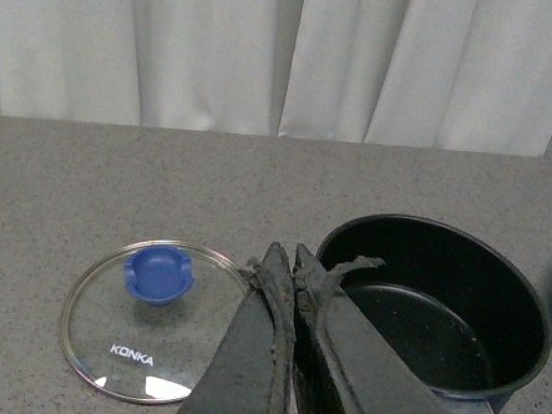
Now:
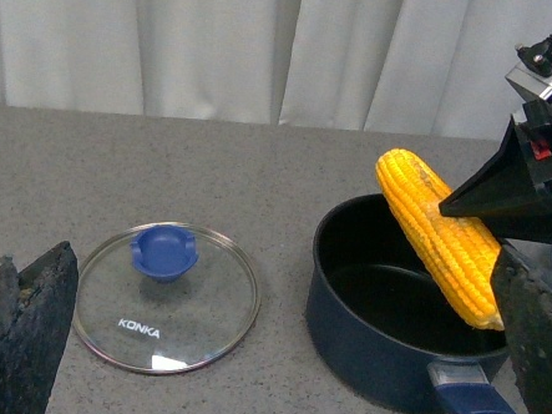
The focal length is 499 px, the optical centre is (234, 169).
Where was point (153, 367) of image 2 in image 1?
[146, 396]
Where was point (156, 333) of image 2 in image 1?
[149, 360]
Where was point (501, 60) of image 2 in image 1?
[505, 74]
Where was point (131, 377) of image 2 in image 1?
[123, 406]
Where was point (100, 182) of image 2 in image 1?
[94, 196]
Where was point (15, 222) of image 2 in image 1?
[6, 239]
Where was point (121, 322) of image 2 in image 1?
[113, 348]
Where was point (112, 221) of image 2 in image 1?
[107, 238]
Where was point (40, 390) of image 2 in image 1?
on the gripper
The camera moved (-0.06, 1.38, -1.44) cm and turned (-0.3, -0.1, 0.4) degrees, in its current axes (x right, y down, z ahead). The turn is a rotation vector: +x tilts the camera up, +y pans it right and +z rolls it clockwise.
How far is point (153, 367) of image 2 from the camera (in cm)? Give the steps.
Match in image 1: (146, 396)
Lens distortion: small
Corrected for the turn = (146, 396) rotated by (0.3, 0.1, -0.4) degrees = (149, 393)
Shift in y = 393 - 367 = 26 px
Pixels from centre = 393 - 169 = 224 px
Depth = (focal length · move down - pixels from centre · move ahead) / shift = (499 · 1.38 - 224 · (-1.44)) / 26 = (688.62 - (-322.56)) / 26 = 1011.18 / 26 = 38.9 cm
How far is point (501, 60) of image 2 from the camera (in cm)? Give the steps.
Match in image 1: (505, 74)
Lens distortion: small
Corrected for the turn = (505, 74) rotated by (0.3, 0.1, -0.4) degrees = (506, 69)
Shift in y = 69 - 60 = 9 px, too small to triangulate
Depth ≈ 65.9 cm
